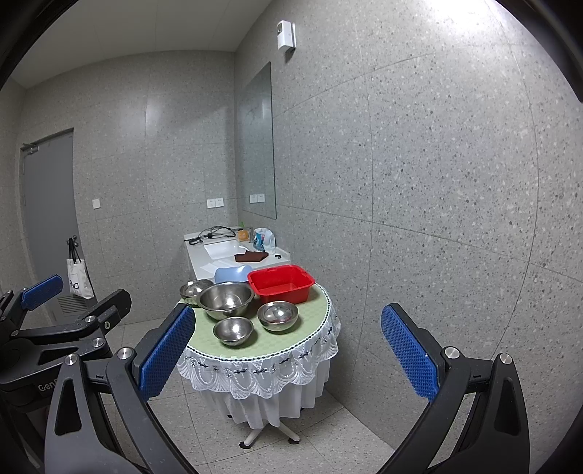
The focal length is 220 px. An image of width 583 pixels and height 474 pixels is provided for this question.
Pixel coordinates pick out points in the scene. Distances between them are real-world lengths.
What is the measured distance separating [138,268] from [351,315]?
2151 mm

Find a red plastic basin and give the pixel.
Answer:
(281, 283)

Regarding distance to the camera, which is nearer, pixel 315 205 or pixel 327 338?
pixel 327 338

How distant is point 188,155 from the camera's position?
2075 millimetres

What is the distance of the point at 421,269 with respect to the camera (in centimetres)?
71.8

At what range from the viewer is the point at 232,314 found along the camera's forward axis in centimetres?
75.0

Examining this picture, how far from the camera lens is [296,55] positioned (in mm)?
1073

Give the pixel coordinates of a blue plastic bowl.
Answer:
(231, 274)

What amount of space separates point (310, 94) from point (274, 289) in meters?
1.05

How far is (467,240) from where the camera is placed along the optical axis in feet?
1.77

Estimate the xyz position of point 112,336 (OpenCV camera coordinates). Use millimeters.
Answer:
(-1934, 1082, 1759)

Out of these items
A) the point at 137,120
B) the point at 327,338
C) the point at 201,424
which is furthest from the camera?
the point at 137,120

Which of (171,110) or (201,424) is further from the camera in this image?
(171,110)

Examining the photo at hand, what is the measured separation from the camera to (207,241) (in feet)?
6.86

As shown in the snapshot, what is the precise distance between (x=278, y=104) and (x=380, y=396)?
194.9cm

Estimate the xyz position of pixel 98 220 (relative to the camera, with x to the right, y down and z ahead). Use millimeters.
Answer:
(-1949, -198, 1708)

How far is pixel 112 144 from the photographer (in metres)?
1.62

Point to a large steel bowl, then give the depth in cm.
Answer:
[226, 299], 86.4 cm

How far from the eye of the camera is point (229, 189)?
2.37m

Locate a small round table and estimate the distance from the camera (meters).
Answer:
[313,310], 0.842 meters

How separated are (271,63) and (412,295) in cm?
178.2

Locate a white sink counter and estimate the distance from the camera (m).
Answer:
[204,268], 1.490 m
